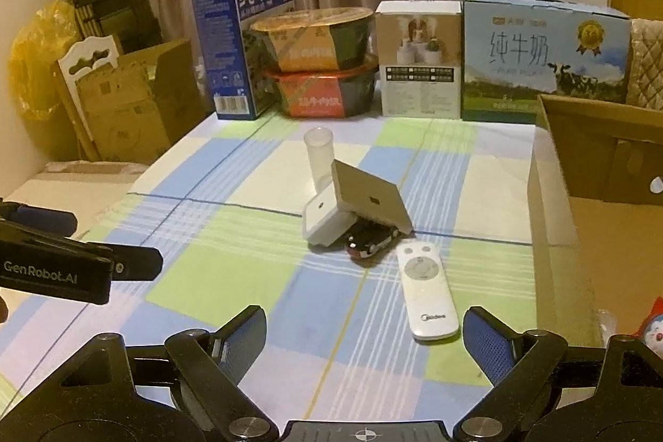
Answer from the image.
Considering only the image's vertical axis, the way the white remote lies from the tan flat board @ [372, 196] is down.
To get the red-and-black toy car @ [372, 243] to the position of the white remote @ [427, 299], move it in camera terms 1.9 inches to the right, 1.8 inches down and 2.2 inches back.
